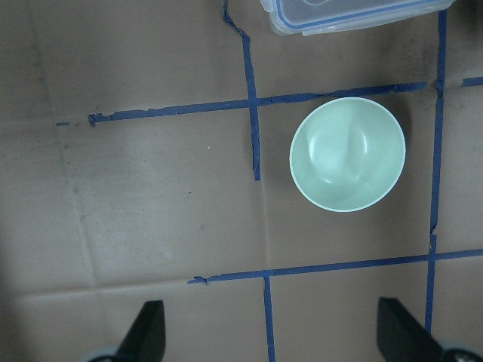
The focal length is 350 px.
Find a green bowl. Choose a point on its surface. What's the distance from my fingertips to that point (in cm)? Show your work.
Where the fingertips would meet: at (268, 307), depth ≈ 16.0 cm
Green bowl: at (348, 148), depth ≈ 44.9 cm
Ahead = object depth - fingertip depth = 44.9 - 16.0 = 28.9 cm
Right of the fingertips ≈ 12.3 cm
Down from the fingertips ≈ -9.9 cm
Straight-line distance = sqrt(ahead^2 + right^2 + down^2) = sqrt(28.9^2 + 12.3^2 + (-9.9)^2) = 32.9 cm
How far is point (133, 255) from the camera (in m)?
0.486
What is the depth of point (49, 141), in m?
0.443
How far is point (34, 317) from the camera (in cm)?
50.8
